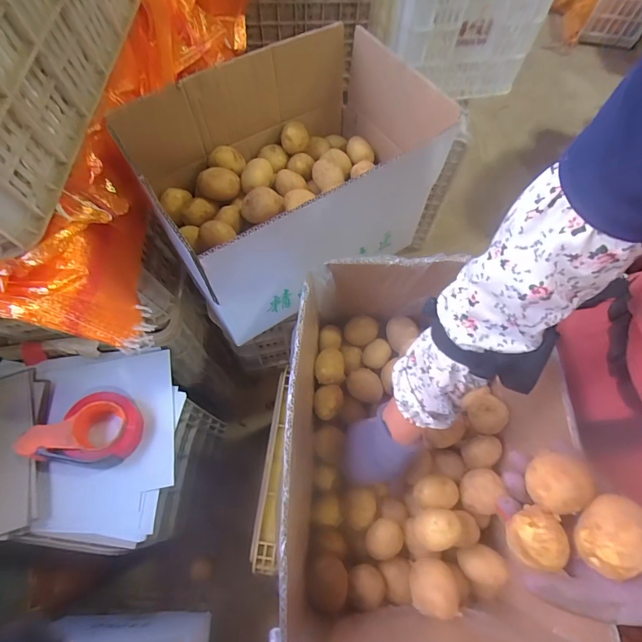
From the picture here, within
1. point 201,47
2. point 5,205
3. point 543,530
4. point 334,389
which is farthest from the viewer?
point 201,47

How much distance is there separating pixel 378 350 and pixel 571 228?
38.7cm

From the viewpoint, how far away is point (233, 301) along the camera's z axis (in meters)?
0.546

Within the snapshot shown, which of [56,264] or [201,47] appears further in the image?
[201,47]

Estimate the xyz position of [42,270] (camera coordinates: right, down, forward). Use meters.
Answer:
(-0.322, -0.058, 0.445)

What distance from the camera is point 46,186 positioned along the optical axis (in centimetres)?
46.8

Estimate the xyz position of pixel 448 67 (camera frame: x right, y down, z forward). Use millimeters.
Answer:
(326, -646, 980)

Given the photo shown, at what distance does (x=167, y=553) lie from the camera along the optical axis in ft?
3.383

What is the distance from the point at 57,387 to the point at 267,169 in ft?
1.801

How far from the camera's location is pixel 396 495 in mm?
538

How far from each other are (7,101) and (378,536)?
2.134 ft

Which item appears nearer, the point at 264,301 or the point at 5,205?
the point at 5,205

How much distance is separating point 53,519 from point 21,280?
42.3 centimetres

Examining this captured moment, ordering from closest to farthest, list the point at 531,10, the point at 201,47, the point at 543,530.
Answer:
the point at 543,530 → the point at 201,47 → the point at 531,10

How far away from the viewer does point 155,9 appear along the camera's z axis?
0.637 meters

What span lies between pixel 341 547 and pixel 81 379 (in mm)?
552

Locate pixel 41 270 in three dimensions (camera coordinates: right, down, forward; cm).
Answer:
(-32.3, -5.9, 44.4)

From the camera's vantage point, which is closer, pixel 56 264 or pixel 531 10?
pixel 56 264

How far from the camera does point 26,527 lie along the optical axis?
0.609 metres

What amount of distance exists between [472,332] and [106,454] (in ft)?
1.937

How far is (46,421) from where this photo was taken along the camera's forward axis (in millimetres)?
686

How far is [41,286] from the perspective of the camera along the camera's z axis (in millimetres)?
445

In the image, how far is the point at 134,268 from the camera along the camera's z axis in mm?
570
